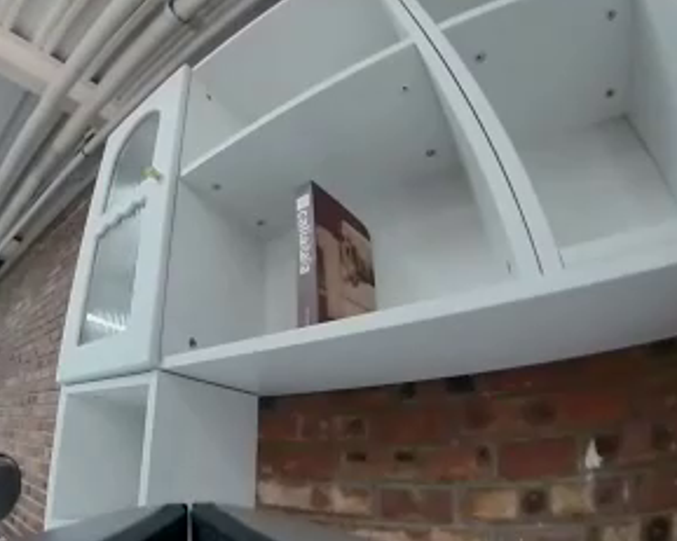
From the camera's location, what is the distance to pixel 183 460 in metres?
0.372

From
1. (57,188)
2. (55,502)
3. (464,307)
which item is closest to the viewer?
(464,307)

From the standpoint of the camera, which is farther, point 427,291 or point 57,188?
point 57,188

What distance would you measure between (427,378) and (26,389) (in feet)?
5.619

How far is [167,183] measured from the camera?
50.4 cm

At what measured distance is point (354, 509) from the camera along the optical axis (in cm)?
49.9

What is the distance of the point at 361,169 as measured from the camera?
587 millimetres

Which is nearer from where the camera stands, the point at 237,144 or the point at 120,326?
the point at 120,326

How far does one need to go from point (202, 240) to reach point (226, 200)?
0.322ft

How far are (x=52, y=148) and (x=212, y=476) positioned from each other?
172.4 cm

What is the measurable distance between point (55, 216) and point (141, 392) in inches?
79.28

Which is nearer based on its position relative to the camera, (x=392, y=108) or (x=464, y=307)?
(x=464, y=307)

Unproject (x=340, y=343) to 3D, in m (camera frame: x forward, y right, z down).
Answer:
(0.334, 0.004, 0.066)

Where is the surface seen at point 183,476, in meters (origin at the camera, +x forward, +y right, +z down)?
(0.364, -0.176, 0.259)

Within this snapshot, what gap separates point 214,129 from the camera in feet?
2.213

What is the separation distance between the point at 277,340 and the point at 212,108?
22.58 inches

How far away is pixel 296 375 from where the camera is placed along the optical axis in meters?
0.449

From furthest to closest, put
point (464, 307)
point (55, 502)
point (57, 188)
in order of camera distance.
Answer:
point (57, 188)
point (55, 502)
point (464, 307)

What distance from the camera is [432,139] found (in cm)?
54.9

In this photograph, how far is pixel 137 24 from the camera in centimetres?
124.2

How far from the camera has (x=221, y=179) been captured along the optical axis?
21.66 inches

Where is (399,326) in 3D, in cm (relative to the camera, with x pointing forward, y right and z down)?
(30.7, 5.1, 4.5)

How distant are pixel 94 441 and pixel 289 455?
0.358 meters
